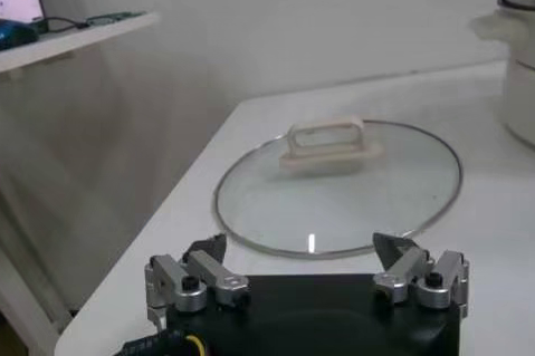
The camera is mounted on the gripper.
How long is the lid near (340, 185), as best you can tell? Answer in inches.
10.7 inches
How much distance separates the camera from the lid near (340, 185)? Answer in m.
0.410 meters
